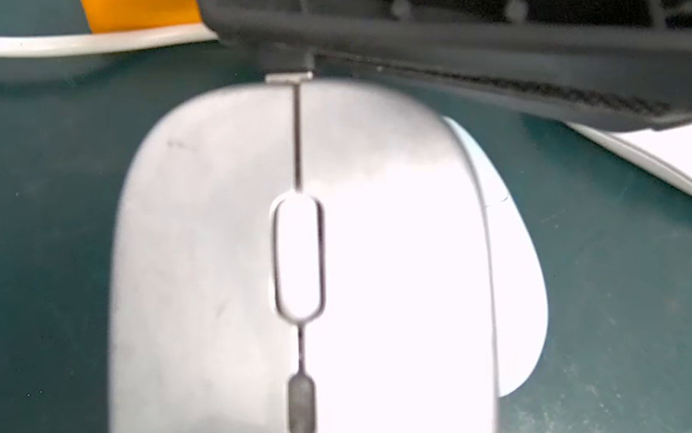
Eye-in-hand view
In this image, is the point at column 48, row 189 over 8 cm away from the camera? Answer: yep
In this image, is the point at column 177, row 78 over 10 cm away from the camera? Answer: yep
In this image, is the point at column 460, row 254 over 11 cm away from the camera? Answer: nope
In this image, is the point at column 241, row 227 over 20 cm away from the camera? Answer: nope
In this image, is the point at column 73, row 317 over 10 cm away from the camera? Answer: yep
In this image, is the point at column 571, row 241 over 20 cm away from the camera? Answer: yep
